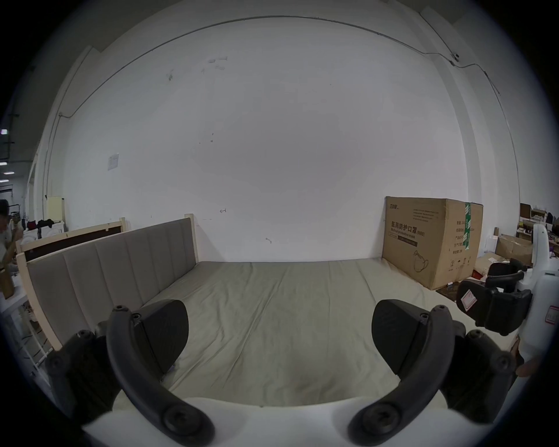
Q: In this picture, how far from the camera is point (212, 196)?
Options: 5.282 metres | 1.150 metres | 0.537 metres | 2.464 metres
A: 1.150 metres
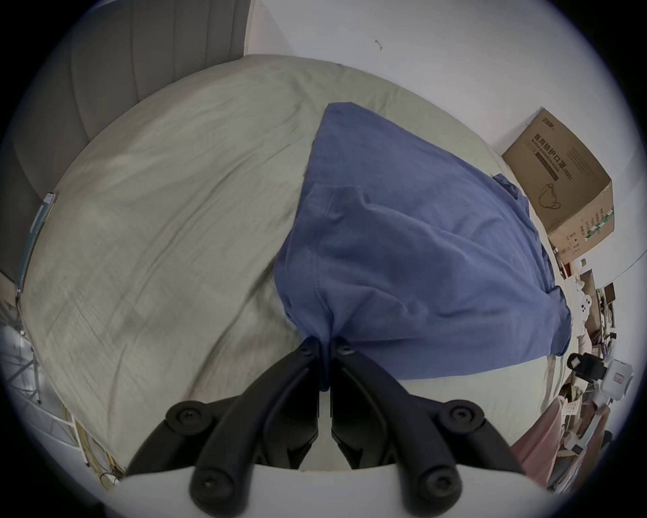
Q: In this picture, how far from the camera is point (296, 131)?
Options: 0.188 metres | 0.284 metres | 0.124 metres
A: 0.188 metres
